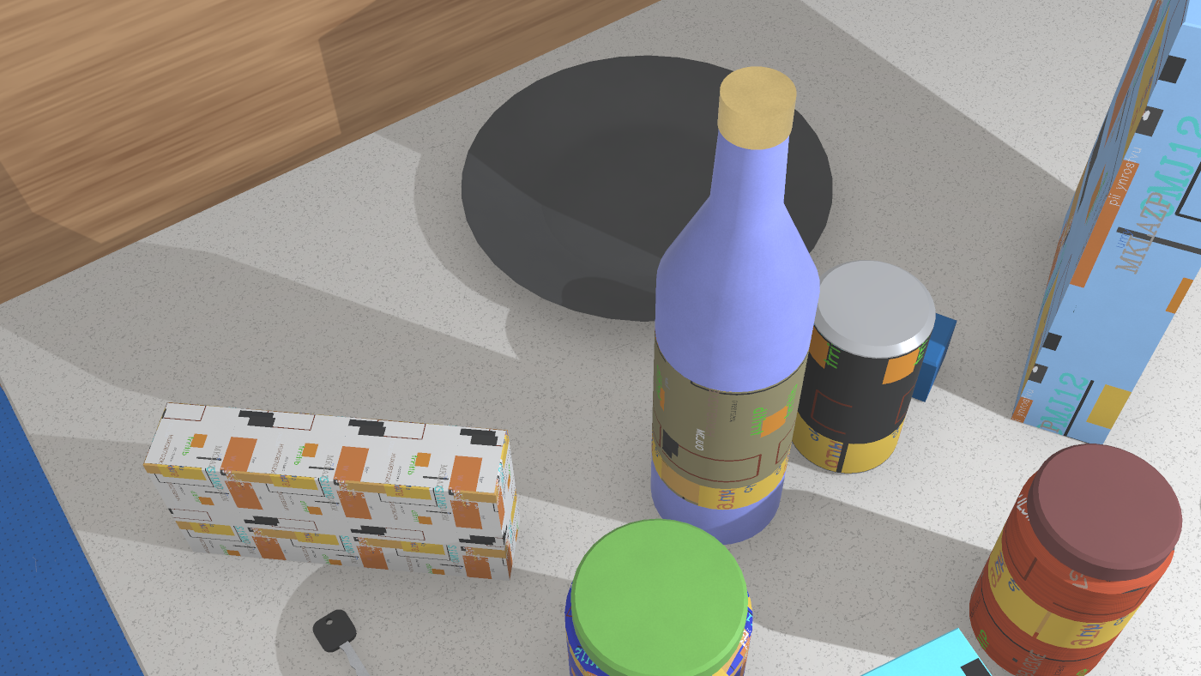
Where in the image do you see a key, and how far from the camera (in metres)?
(339, 637), 0.673 metres

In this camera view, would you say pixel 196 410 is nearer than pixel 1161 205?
No

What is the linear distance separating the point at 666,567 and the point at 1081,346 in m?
0.27

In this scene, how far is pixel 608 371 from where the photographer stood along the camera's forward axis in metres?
0.78

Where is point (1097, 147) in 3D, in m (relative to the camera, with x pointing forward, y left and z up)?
(0.764, -0.304, 0.117)

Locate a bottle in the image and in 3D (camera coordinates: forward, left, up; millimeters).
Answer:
[733, 326], at (554, -59, 5)

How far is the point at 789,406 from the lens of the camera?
2.031 ft

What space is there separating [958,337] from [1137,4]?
0.39m

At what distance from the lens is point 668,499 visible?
0.69 meters

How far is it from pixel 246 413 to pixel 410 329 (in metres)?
0.17

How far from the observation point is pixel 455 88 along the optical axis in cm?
98.3

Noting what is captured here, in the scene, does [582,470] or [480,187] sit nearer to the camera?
[582,470]

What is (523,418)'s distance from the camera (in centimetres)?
76.1

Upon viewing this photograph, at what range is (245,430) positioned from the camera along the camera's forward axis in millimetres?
646

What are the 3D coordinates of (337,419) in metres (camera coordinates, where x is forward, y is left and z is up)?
(0.649, 0.137, -0.042)

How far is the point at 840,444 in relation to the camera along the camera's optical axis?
705 mm

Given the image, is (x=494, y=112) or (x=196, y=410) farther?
(x=494, y=112)

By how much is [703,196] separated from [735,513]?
0.883 ft

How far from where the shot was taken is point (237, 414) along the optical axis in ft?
2.14
